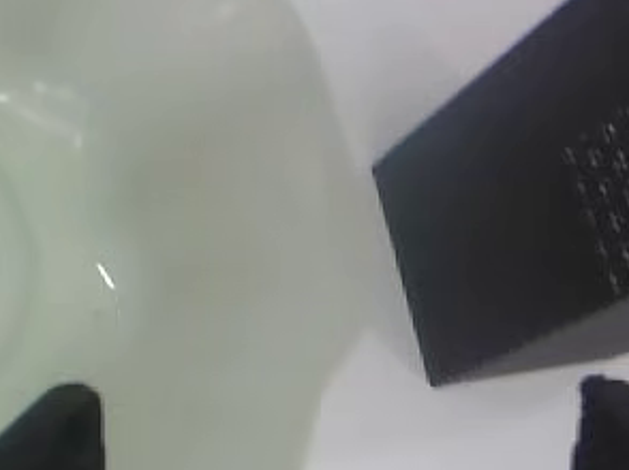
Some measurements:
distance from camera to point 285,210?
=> roughly 23.9 cm
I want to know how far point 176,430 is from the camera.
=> roughly 25.2 cm
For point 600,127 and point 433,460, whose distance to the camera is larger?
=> point 433,460
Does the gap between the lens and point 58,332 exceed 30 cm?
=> no
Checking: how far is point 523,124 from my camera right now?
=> roughly 25.7 cm
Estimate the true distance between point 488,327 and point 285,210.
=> roughly 6.8 cm
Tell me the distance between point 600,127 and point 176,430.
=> roughly 12.1 cm
